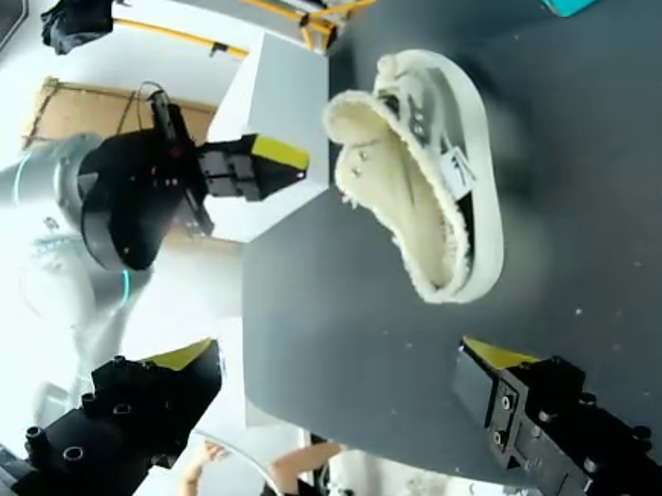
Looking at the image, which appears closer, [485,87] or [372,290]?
[485,87]

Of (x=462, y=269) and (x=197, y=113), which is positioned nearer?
(x=462, y=269)

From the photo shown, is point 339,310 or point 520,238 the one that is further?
point 339,310

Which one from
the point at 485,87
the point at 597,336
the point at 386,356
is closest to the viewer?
the point at 597,336

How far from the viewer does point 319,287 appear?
47.0 centimetres

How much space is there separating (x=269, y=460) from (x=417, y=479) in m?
0.88

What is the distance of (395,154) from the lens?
279 millimetres

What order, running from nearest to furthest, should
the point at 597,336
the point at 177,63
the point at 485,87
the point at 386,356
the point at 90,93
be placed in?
the point at 597,336
the point at 485,87
the point at 386,356
the point at 90,93
the point at 177,63

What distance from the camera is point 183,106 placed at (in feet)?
5.00

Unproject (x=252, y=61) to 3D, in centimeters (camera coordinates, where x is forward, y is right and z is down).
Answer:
(53.8, -15.4, -35.6)

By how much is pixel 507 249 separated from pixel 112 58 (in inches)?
85.36

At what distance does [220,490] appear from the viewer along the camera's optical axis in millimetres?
1300

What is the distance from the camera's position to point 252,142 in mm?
206

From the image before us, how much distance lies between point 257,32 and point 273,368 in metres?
2.13

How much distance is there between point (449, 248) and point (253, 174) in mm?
165

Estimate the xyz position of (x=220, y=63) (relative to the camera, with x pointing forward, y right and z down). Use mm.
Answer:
(1724, -710, -1156)

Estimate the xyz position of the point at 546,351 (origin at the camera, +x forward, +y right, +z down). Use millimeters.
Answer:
(190, 157, 78)

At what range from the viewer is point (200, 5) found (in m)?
1.55

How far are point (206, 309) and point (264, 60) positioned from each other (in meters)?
1.30

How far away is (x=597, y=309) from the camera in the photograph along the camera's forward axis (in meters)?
0.16

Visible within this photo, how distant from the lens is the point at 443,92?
0.25 m

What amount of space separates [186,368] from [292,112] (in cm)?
46.7

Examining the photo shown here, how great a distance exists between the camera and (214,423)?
4.589ft
